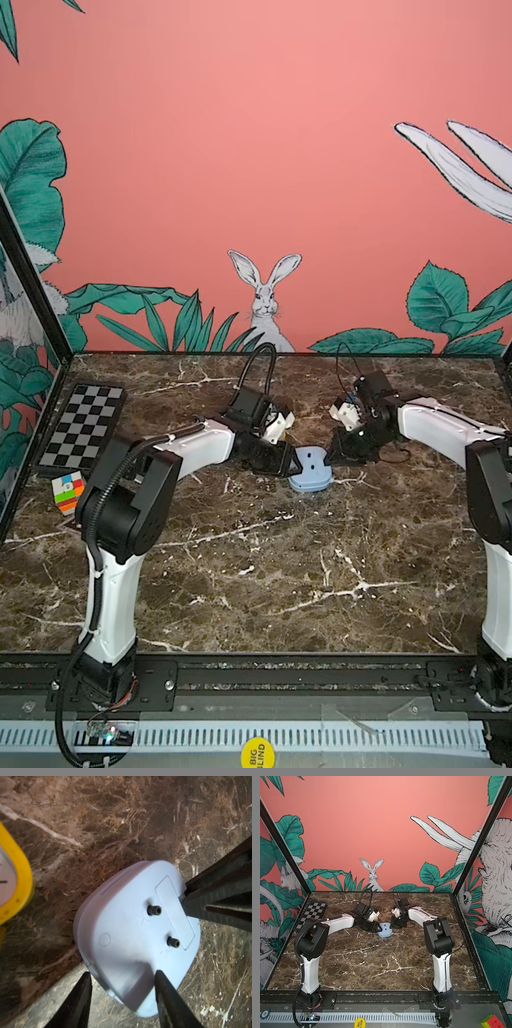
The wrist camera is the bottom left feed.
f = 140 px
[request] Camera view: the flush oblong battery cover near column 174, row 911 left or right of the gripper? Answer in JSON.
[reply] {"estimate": "right"}
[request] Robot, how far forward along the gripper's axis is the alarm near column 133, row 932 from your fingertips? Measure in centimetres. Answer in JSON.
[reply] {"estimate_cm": 0.7}
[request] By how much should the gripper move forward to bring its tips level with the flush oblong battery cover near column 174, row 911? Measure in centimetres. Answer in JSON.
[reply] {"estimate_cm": 3.0}
